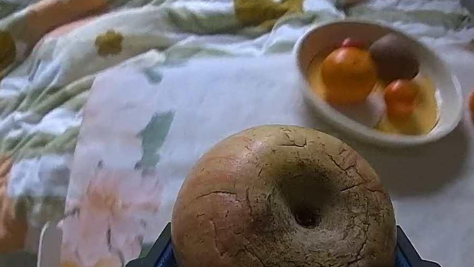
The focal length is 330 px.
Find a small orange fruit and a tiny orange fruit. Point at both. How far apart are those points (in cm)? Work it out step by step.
Small orange fruit: pixel (347, 71), depth: about 31.0 cm
Tiny orange fruit: pixel (400, 95), depth: about 32.0 cm
Gap across the image: about 6.2 cm
Depth gap = 32.0 - 31.0 = 1.0 cm
Distance = sqrt(gap across the image^2 + depth gap^2) = sqrt(6.2^2 + 1.0^2) = 6.3 cm
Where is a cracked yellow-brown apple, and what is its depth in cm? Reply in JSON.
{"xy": [285, 229], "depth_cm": 7.9}
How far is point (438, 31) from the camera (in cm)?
81.3
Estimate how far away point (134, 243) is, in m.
0.237
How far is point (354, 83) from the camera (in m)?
0.312
